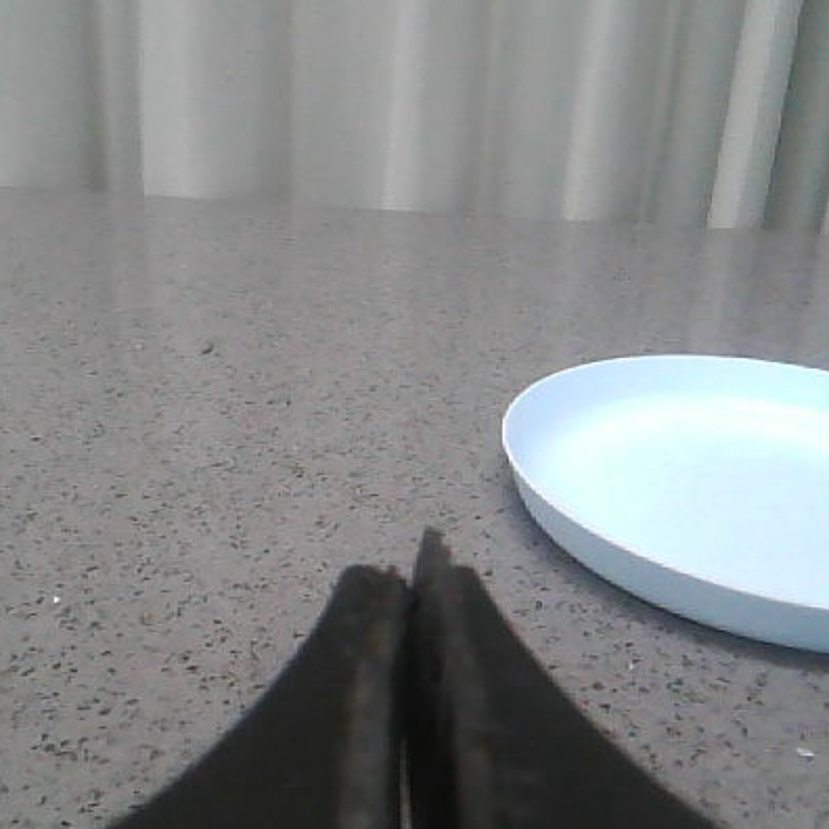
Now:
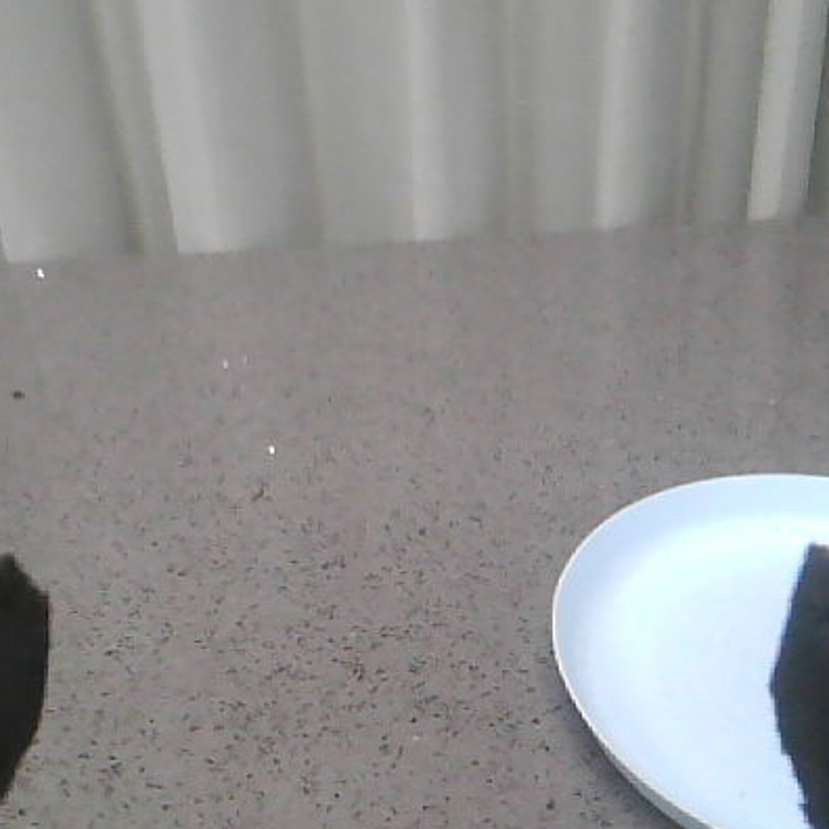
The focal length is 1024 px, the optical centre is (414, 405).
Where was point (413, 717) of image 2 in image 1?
[351, 505]
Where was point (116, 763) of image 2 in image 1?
[32, 512]
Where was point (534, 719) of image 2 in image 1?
[477, 516]
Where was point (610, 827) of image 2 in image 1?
[549, 592]
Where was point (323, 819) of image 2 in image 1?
[250, 566]
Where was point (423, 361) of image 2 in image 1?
[384, 282]
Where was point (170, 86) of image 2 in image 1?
[160, 26]
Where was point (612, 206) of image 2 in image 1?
[577, 205]
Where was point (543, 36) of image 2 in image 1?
[526, 27]
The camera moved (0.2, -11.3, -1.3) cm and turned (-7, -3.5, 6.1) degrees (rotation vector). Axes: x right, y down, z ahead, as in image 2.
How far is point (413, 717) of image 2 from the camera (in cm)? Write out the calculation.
Same point in image 1: (351, 505)
Lens distortion: small
Without the rotation = (351, 505) rotated by (7, 3.5, -6.1) degrees = (418, 382)
Disparity in y = 382 - 717 = -335 px
Pixels from centre = 382 - 405 = -23 px
Depth = (focal length × move down - pixels from centre × move ahead) / disparity = (1024 × (-11.3) - (-23) × (-1.3)) / (-335) = (-11571.2 - 29.9) / (-335) = -11601.1 / (-335) = 34.6 cm
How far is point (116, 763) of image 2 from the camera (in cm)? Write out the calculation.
Same point in image 1: (32, 512)
Lens distortion: small
Without the rotation = (32, 512) rotated by (7, 3.5, -6.1) degrees = (111, 421)
Disparity in y = 421 - 763 = -342 px
Pixels from centre = 421 - 405 = 16 px
Depth = (focal length × move down - pixels from centre × move ahead) / disparity = (1024 × (-11.3) - 16 × (-1.3)) / (-342) = (-11571.2 - (-20.8)) / (-342) = -11550.4 / (-342) = 33.8 cm
